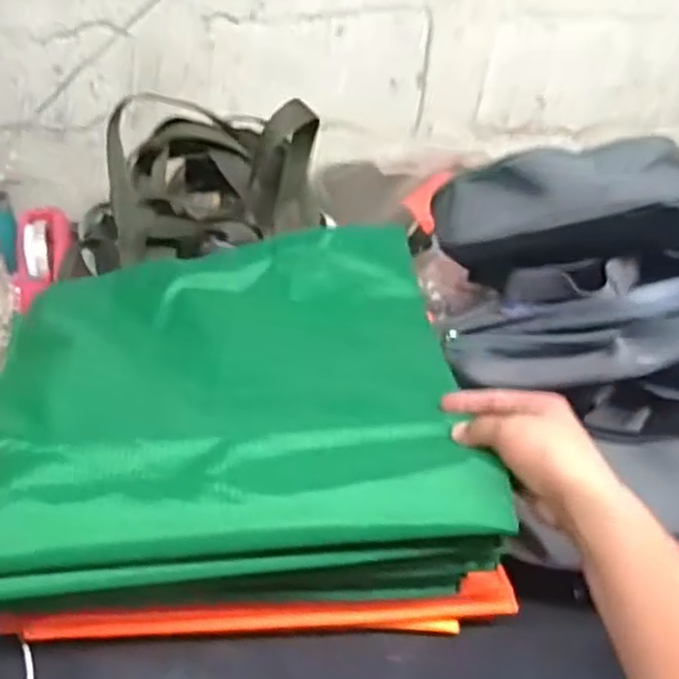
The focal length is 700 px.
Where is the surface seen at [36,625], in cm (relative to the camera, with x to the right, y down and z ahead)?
(-24.6, 23.2, 51.6)

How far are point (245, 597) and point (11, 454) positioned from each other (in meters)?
0.211

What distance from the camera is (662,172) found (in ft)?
2.267

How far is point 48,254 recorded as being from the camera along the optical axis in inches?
33.38

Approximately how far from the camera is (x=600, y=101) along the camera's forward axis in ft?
3.667

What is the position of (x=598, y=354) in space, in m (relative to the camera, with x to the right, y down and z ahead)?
(0.189, 0.015, 0.573)

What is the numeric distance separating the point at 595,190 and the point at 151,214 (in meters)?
0.429

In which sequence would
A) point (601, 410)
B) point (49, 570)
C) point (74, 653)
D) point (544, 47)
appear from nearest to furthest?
point (49, 570)
point (74, 653)
point (601, 410)
point (544, 47)

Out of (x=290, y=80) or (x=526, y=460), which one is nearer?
(x=526, y=460)

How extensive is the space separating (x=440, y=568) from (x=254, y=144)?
44.8cm

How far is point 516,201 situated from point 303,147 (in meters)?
0.211

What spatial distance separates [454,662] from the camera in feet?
1.780

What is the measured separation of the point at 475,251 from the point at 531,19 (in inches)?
16.77

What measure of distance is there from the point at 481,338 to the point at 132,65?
0.715m

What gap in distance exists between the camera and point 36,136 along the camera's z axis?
41.34 inches

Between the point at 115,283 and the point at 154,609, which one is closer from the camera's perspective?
the point at 154,609

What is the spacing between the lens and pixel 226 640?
543 mm

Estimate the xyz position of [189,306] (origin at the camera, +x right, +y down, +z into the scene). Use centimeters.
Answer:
(-14.2, -3.0, 65.9)

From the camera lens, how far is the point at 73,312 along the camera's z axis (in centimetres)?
64.7

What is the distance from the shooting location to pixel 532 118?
112.5 centimetres

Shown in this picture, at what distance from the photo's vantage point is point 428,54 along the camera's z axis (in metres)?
1.063

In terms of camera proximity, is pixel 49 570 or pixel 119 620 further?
pixel 119 620

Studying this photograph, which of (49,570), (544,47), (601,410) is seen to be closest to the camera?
(49,570)
